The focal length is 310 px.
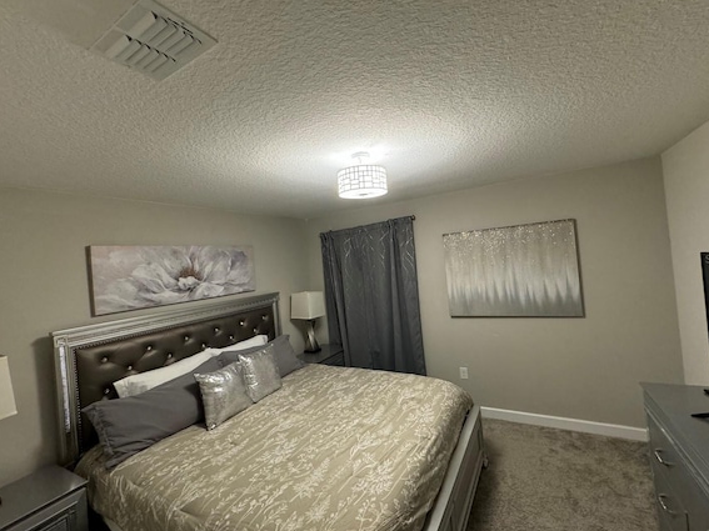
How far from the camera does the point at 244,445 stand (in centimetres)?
179

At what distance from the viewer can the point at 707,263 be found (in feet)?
4.38

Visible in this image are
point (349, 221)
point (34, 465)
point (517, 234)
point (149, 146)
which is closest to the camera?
point (149, 146)

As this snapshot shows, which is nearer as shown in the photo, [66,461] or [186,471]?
[186,471]

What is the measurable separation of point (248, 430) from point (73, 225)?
69.9 inches

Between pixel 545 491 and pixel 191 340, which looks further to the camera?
pixel 191 340

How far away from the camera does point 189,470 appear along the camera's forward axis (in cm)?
158

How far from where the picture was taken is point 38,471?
1794 mm

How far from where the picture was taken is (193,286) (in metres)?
2.72

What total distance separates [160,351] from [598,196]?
3694 millimetres

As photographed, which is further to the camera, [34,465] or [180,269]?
[180,269]

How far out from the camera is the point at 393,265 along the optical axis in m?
3.43

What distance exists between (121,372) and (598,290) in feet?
12.1

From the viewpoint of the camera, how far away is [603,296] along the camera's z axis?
8.68ft

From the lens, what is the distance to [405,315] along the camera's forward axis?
3.45 m

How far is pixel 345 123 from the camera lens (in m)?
1.43

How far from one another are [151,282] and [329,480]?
1.96 meters

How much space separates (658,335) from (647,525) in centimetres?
135

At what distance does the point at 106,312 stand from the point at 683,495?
125 inches

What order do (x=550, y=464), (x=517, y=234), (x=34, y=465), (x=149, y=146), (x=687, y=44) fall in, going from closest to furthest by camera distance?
(x=687, y=44) → (x=149, y=146) → (x=34, y=465) → (x=550, y=464) → (x=517, y=234)

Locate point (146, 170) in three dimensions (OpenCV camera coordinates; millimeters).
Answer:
(-1217, -560, 1824)

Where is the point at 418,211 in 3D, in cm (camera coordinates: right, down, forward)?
(68, -58, 336)

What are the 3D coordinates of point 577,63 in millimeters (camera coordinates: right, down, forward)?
(792, -723, 1109)
